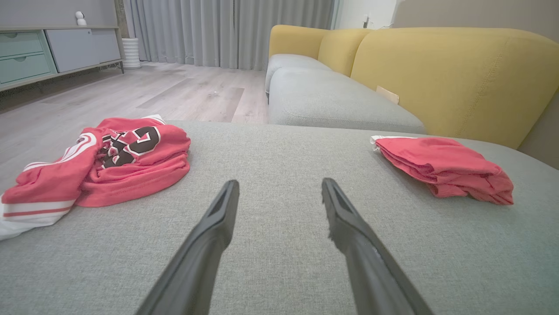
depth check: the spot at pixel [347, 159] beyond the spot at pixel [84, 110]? No
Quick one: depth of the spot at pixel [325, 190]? 0.100 meters
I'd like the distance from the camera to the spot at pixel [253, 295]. 0.188 meters
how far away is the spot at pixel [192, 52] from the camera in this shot 3.470 meters
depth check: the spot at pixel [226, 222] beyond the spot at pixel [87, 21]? No
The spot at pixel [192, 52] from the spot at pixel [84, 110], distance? 2.511 meters
